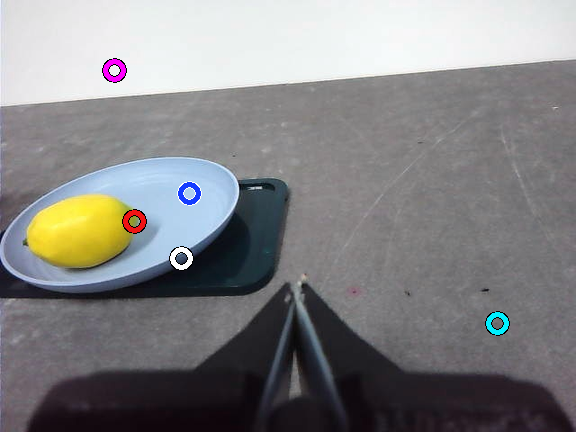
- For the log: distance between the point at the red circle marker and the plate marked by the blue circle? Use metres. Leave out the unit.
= 0.078
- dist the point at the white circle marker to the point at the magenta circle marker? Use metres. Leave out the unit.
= 0.590
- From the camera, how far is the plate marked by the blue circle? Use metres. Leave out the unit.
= 0.409
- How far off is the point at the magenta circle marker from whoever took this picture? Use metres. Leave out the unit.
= 0.747
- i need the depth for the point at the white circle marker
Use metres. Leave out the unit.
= 0.300
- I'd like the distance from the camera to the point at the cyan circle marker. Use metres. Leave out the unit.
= 0.258
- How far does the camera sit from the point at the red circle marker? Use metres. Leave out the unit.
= 0.342
